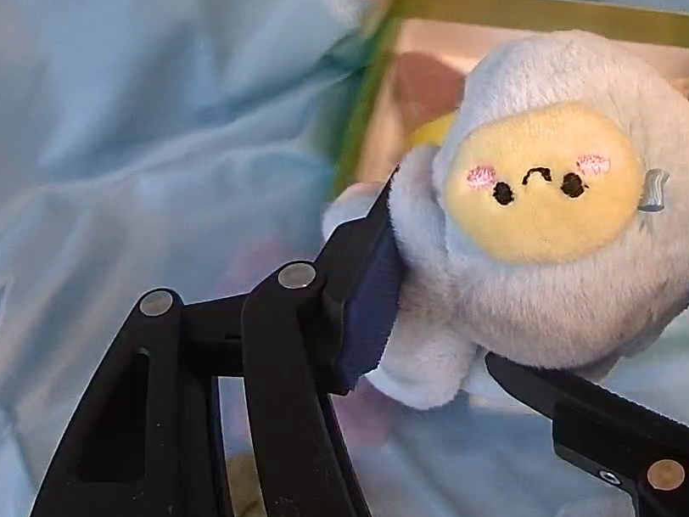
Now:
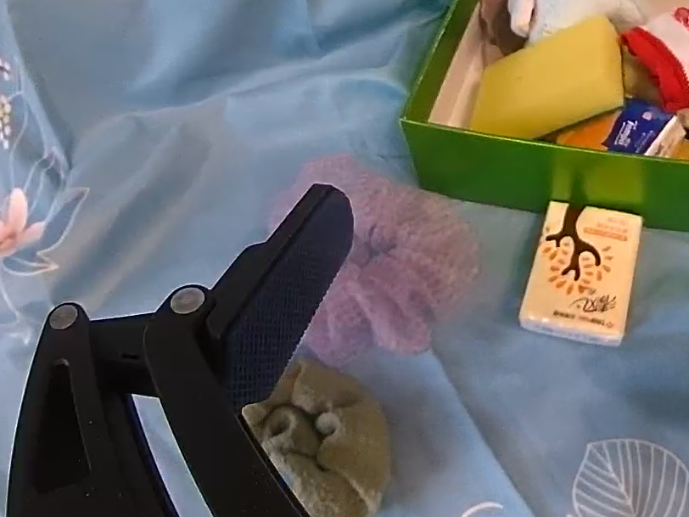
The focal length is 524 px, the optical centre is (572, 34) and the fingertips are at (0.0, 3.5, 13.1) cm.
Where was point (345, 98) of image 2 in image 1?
[261, 172]
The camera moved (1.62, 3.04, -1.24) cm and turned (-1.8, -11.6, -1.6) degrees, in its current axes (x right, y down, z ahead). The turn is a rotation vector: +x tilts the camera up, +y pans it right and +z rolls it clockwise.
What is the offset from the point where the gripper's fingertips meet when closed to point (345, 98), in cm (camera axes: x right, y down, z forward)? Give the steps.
In image 1: (261, 172)
Lens distortion: too large to triangulate
Depth ≈ 33.6 cm
Right of the camera ≈ -15.6 cm
Down from the camera ≈ 4.4 cm
Offset = (right, down, depth) − fingertips = (-15.6, 4.4, 33.6) − (0.0, 3.5, 13.1) = (-15.6, 0.9, 20.5) cm
If I closed now, would that point be between the fingertips? no
